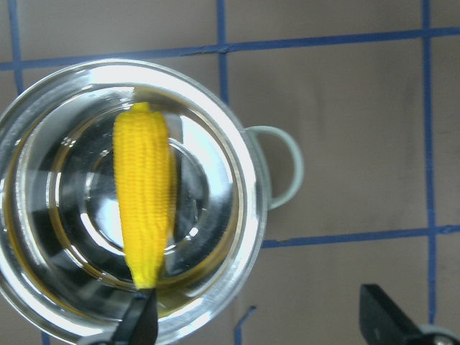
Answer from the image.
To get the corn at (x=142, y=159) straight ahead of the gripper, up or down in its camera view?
Up.
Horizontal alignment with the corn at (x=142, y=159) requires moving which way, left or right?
Left.
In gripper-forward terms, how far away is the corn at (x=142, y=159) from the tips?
14.3 cm.
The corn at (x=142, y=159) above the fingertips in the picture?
Yes.
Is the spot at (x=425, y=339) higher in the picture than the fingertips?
No.
